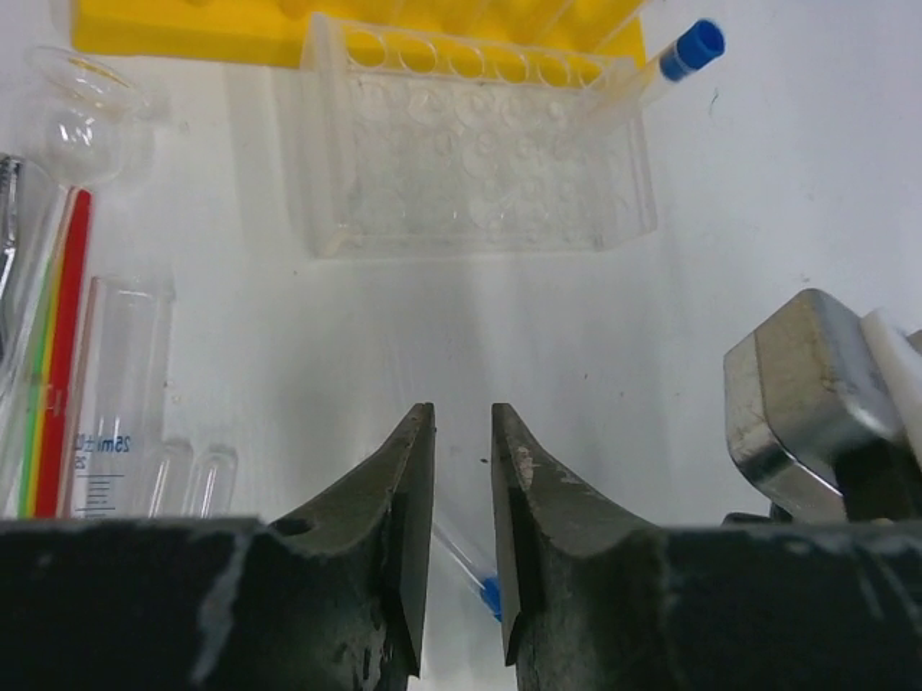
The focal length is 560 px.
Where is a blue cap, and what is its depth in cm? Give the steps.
Pixel: (702, 43)
Endpoints: (681, 37), (701, 67)
Apparent size = sqrt((701 - 681)^2 + (67 - 37)^2) = 36 px
Physical size: about 1.2 cm
Distance = focal length * physical size / apparent size = 560 * 1.2 / 36 = 18.7 cm
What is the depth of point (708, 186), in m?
0.294
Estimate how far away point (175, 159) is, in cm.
19.6
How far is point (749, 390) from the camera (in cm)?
10.2
